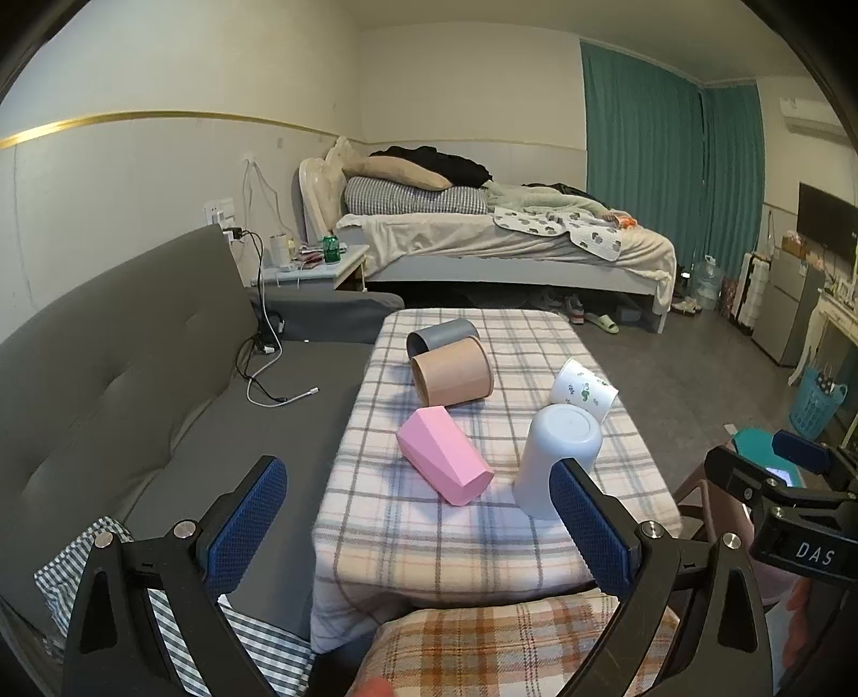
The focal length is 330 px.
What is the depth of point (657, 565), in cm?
5.0
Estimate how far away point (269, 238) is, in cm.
132.4
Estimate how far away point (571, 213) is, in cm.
164.9
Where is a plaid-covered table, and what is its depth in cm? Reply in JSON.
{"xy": [483, 531], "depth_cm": 28.7}
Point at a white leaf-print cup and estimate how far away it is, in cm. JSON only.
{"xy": [583, 389], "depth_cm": 38.4}
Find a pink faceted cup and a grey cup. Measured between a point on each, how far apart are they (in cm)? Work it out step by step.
Pink faceted cup: at (443, 456), depth: about 30.7 cm
Grey cup: at (440, 335), depth: about 49.0 cm
Gap in the image plane: about 13.2 cm
Depth gap = 49.0 - 30.7 = 18.3 cm
Straight-line distance = sqrt(gap in the image plane^2 + depth gap^2) = sqrt(13.2^2 + 18.3^2) = 22.6 cm
